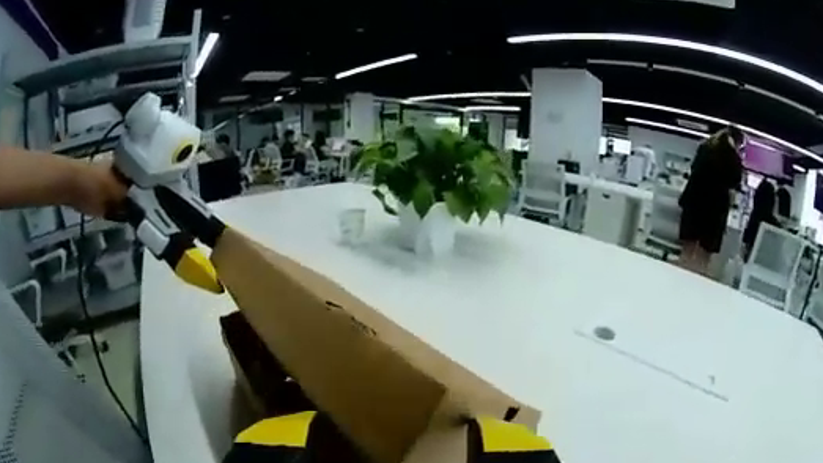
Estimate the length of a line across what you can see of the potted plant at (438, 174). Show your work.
Actual size: about 23.7 cm
Opposite edges: (410, 127), (466, 222)
Size in the image = sqrt((466 - 410)^2 + (222 - 127)^2) = 110 px
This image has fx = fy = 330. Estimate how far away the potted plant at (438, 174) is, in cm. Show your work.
Distance from the camera = focal length * actual size / size in the image = 330 * 23.7 / 110 = 71.1 cm
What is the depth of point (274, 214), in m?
1.174
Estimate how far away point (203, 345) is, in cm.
41.7
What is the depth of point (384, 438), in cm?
9.9
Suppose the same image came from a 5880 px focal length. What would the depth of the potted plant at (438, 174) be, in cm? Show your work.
Distance from the camera = focal length * actual size / size in the image = 5880 * 23.7 / 110 = 1266.9 cm
